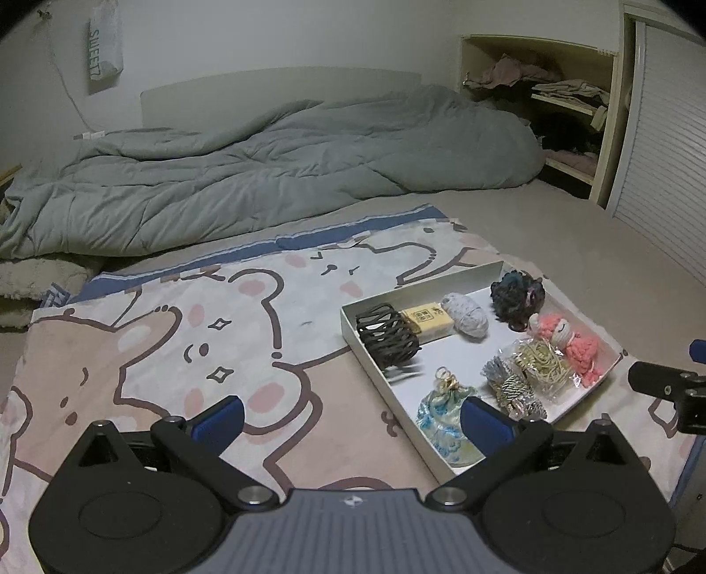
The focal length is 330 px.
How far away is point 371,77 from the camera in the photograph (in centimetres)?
109.7

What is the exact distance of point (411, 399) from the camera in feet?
1.26

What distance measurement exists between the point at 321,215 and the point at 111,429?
31.05 inches

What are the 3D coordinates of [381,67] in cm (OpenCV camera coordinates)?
(12.2, -108.9, 109.4)

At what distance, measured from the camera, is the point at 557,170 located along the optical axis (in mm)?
1041

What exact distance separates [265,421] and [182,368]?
15.4 centimetres

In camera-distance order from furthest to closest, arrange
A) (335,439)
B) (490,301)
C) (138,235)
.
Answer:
(138,235) > (490,301) > (335,439)

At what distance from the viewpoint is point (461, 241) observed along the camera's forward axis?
25.84 inches

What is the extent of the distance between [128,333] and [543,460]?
57.1cm

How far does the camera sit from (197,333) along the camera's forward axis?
461mm

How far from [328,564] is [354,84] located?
145.5 centimetres

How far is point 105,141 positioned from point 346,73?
3.074 ft

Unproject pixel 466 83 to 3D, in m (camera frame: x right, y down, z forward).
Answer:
(0.549, -1.154, 1.214)

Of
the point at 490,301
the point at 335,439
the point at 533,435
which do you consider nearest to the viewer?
the point at 533,435

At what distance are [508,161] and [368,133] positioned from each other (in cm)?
50.8

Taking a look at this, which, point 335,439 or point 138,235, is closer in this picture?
point 335,439

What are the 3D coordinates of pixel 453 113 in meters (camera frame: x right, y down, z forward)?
(0.396, -0.825, 1.066)

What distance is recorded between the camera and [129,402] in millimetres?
364

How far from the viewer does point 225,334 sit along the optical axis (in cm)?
46.3

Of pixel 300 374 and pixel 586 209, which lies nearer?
pixel 300 374

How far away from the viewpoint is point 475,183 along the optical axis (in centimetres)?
95.2

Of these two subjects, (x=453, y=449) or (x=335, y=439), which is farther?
(x=335, y=439)

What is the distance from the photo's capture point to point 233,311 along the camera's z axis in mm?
500
